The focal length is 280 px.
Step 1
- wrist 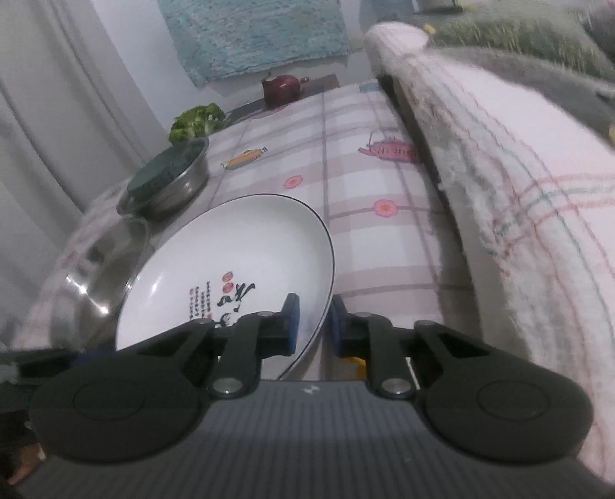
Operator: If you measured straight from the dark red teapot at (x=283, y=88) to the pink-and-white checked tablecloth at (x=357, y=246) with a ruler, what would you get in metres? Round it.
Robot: Around 0.54 meters.
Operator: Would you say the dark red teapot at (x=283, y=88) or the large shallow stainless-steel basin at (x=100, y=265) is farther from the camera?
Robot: The dark red teapot.
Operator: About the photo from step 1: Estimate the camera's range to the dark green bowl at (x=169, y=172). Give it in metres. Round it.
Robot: Around 0.33 meters.
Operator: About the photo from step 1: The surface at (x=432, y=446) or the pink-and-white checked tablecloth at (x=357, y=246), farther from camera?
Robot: The pink-and-white checked tablecloth at (x=357, y=246).
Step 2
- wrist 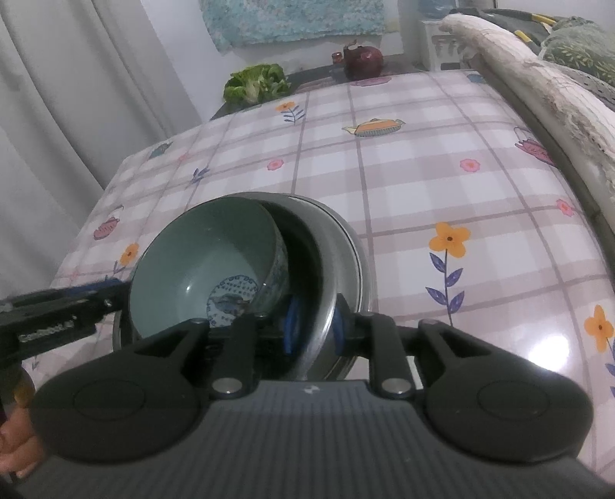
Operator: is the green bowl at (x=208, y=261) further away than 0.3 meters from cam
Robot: No.
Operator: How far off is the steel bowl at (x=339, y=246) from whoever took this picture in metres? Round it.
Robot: Around 0.15 meters.
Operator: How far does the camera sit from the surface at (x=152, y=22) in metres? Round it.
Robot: Around 1.14 meters.
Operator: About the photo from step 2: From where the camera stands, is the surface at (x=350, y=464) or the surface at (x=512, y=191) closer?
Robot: The surface at (x=350, y=464).
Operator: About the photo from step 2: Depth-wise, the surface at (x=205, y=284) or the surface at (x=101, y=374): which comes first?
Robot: The surface at (x=101, y=374).
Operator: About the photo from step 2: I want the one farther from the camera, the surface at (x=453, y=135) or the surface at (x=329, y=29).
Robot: The surface at (x=329, y=29).
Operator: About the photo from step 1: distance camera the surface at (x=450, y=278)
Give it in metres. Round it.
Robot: Around 0.18 meters.
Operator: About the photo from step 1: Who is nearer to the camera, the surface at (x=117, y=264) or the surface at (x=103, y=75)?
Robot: The surface at (x=117, y=264).
